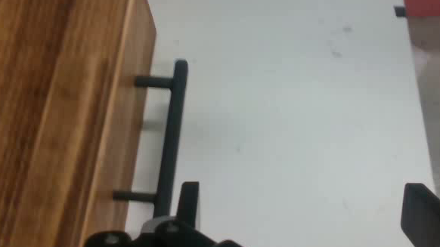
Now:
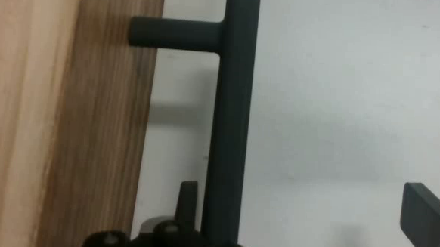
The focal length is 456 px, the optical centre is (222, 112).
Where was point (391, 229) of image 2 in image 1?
[327, 176]
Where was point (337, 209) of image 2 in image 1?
[301, 168]
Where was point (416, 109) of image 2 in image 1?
[336, 123]
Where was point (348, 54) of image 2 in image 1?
[303, 98]
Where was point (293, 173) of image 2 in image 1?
[280, 152]
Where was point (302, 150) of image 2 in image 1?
[283, 142]
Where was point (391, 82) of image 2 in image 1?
[324, 111]
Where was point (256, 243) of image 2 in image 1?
[263, 184]
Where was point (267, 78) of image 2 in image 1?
[265, 110]
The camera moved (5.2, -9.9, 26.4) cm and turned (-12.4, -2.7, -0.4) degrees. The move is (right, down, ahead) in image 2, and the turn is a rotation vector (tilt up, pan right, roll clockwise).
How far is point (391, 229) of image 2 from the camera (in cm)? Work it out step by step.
In image 1: (327, 176)
Lens distortion: small
Corrected for the turn = (327, 176) rotated by (12.4, 2.7, 0.4) degrees = (349, 78)
Shift in y = 78 - 229 = -151 px
Pixels from centre = 78 - 112 = -34 px
Depth = (focal length · move down - pixels from centre · move ahead) / shift = (456 · (-9.9) - (-34) · 26.4) / (-151) = (-4514.4 - (-897.6)) / (-151) = -3616.8 / (-151) = 24.0 cm
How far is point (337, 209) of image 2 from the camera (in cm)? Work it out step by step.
In image 1: (301, 168)
Lens distortion: small
Corrected for the turn = (301, 168) rotated by (12.4, 2.7, 0.4) degrees = (323, 70)
Shift in y = 70 - 209 = -139 px
Pixels from centre = 70 - 112 = -42 px
Depth = (focal length · move down - pixels from centre · move ahead) / shift = (456 · (-9.9) - (-42) · 26.4) / (-139) = (-4514.4 - (-1108.8)) / (-139) = -3405.6 / (-139) = 24.5 cm
